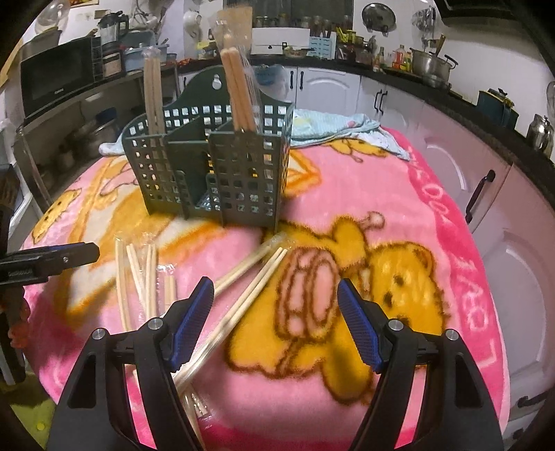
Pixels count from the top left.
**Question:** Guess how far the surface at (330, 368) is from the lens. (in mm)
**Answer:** 131mm.

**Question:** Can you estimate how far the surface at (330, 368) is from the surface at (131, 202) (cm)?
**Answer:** 32.0cm.

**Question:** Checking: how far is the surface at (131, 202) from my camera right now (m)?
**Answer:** 0.263m.

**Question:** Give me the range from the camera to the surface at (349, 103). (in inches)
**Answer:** 46.0in.

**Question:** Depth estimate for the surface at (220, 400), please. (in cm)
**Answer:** 11.1cm.

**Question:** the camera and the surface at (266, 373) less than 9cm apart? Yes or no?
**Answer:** No.

